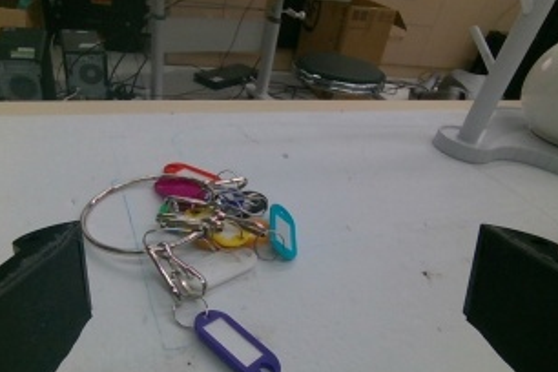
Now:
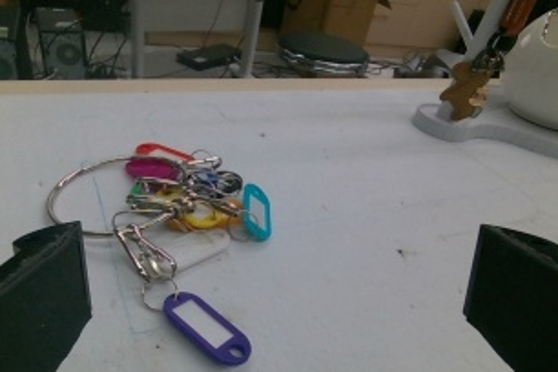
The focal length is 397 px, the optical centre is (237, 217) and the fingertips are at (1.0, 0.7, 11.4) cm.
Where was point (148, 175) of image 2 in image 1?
[177, 195]
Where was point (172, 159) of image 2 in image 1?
[199, 179]
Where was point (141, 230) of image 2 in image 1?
[171, 248]
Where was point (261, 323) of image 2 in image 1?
[290, 342]
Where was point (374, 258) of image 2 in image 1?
[399, 279]
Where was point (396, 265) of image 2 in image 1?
[421, 287]
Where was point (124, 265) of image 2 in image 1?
[155, 282]
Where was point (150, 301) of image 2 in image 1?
[181, 319]
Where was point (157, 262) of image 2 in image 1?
[187, 280]
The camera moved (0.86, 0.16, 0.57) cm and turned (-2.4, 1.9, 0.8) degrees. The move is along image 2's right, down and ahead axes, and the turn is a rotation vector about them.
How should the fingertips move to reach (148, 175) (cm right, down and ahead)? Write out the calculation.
Same point in image 1: (177, 195)
Lens distortion: small
Corrected for the turn = (177, 195) rotated by (2.4, -1.9, -0.8) degrees = (163, 179)
Shift in x = 163 - 148 = 15 px
Pixels from centre = 163 - 237 = -74 px
Depth = (focal length · move right - pixels from centre · move ahead) / shift = (397 · 0.86 - (-74) · 0.57) / 15 = (341.42 - (-42.18)) / 15 = 383.6 / 15 = 25.6 cm
Right of the camera = (x - centre x) · depth / focal length = (148 - 237) · 25.6 / 397 = -5.7 cm
Down from the camera = (y - centre y) · depth / focal length = (175 - 217) · 25.6 / 397 = -2.7 cm
From the fingertips = (right, down, depth) - fingertips = (-5.7, -2.7, 25.6) - (1.0, 0.7, 11.4) = (-6.7, -3.4, 14.2) cm
Would the fingertips close on that exact spot? no
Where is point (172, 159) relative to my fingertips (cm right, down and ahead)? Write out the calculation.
Same point in image 1: (199, 179)
Lens distortion: small
Corrected for the turn = (199, 179) rotated by (2.4, -1.9, -0.8) degrees = (185, 163)
Shift in x = 185 - 172 = 13 px
Pixels from centre = 185 - 237 = -52 px
Depth = (focal length · move right - pixels from centre · move ahead) / shift = (397 · 0.86 - (-52) · 0.57) / 13 = (341.42 - (-29.64)) / 13 = 371.06 / 13 = 28.5 cm
Right of the camera = (x - centre x) · depth / focal length = (172 - 237) · 28.5 / 397 = -4.7 cm
Down from the camera = (y - centre y) · depth / focal length = (159 - 217) · 28.5 / 397 = -4.2 cm
From the fingertips = (right, down, depth) - fingertips = (-4.7, -4.2, 28.5) - (1.0, 0.7, 11.4) = (-5.7, -4.9, 17.1) cm
Would the fingertips close on that exact spot? no
